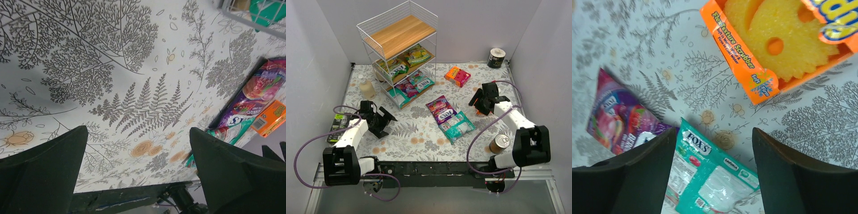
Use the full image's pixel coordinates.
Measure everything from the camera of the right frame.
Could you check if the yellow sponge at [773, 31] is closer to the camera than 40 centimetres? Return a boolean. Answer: true
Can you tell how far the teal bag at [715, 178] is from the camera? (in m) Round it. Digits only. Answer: 0.23
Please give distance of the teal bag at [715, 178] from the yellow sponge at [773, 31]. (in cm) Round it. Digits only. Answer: 19
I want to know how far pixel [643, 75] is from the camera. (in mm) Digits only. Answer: 254
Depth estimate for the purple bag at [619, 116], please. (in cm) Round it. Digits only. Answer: 25
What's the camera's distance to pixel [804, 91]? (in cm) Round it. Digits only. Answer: 19
